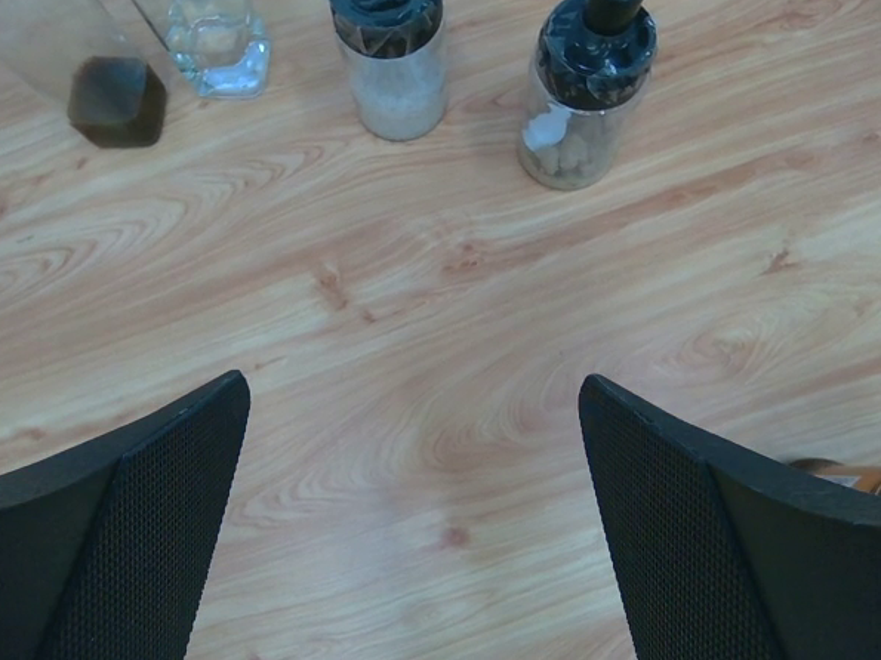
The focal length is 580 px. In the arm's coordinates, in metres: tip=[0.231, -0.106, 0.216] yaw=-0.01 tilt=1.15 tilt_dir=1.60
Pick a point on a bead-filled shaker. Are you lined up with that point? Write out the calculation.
Bead-filled shaker: pixel (595, 51)
Going straight down, the gripper lands at: (444, 442)
Error right in the image ≈ 0.079 m
Error up in the image ≈ 0.177 m
Image right, in the arm's axes = (cos(yaw), sin(yaw)) = (cos(-0.01), sin(-0.01)) = (1.000, -0.010)
Image up, in the arm's axes = (-sin(yaw), cos(yaw)) = (0.010, 1.000)
Move = error right × image right + error up × image up = 0.079 × (1.000, -0.010) + 0.177 × (0.010, 1.000) = (0.081, 0.176) m
Goal = tip + move = (0.231, -0.106) + (0.081, 0.176) = (0.312, 0.070) m
Length of the move = √(0.081² + 0.176²) = 0.194 m
Lined up (within 0.02 m)? 0.194 ≥ 0.02, so no
